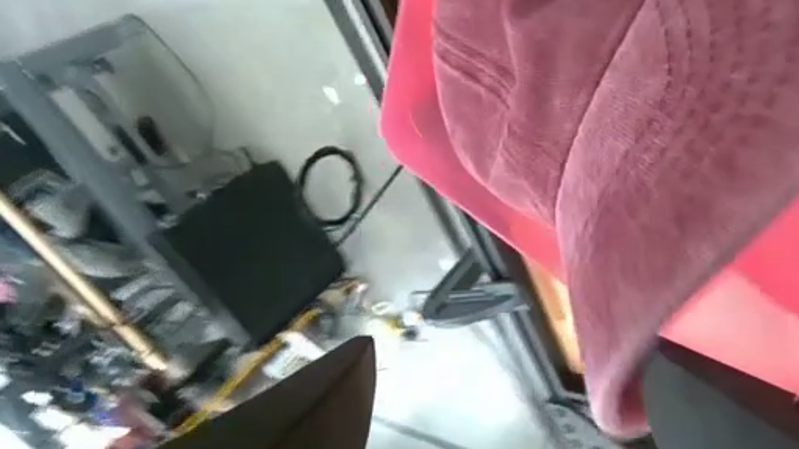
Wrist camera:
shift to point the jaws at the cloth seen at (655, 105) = right 0.04m, then up 0.05m
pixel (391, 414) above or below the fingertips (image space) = below
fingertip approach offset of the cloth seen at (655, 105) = 0.03m
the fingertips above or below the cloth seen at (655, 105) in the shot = below
